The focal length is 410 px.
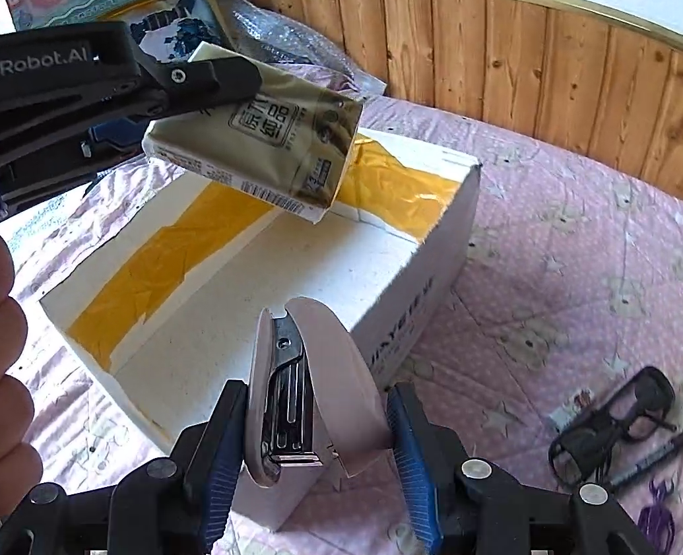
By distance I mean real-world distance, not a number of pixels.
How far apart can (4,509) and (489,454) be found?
0.294 meters

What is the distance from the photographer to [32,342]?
14.86 inches

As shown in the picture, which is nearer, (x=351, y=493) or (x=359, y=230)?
(x=351, y=493)

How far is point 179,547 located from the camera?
6.1 cm

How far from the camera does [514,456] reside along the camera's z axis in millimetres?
264

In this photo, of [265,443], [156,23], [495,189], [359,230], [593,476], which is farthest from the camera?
[156,23]

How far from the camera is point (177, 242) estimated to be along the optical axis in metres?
0.363

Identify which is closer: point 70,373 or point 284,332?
point 284,332

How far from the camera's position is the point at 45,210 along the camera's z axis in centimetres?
55.7

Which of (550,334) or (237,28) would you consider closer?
(550,334)

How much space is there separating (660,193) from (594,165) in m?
0.112

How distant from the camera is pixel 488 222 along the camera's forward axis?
43.5cm

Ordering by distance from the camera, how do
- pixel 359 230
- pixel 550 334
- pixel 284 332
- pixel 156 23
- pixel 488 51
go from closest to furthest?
pixel 284 332
pixel 550 334
pixel 359 230
pixel 488 51
pixel 156 23

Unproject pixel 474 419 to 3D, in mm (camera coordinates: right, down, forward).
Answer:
(104, 108, 288)

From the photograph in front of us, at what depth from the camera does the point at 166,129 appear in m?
0.132

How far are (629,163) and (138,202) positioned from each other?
0.730m

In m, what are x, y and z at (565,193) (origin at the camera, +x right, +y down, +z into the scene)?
(0.290, -0.109, 0.461)

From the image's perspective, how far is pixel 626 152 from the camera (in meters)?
0.467

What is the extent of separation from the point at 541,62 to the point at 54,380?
734 mm

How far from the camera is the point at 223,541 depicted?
238 mm

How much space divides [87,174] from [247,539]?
0.831 ft

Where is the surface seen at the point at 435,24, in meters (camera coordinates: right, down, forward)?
(0.153, -0.397, 0.540)

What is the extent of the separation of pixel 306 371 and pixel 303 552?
0.195 metres
